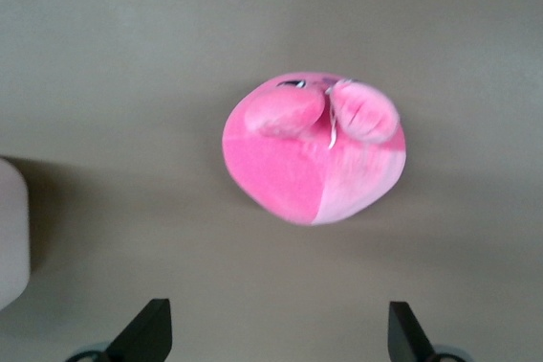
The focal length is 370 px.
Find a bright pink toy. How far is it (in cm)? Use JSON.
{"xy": [315, 145], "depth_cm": 29.7}
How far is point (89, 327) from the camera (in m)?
0.511
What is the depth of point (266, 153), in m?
0.321
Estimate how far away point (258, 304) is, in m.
0.495
